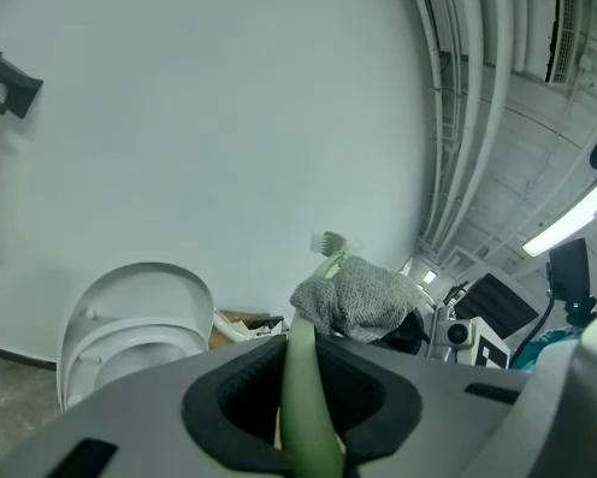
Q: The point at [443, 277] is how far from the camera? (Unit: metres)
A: ~3.57 m
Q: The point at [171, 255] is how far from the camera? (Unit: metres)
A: ~0.54 m
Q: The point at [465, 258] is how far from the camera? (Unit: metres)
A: ~2.36 m
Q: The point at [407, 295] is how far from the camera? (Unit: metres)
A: ~0.12 m
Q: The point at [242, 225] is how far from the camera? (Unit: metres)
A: ~0.67 m
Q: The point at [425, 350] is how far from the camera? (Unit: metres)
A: ~0.12 m
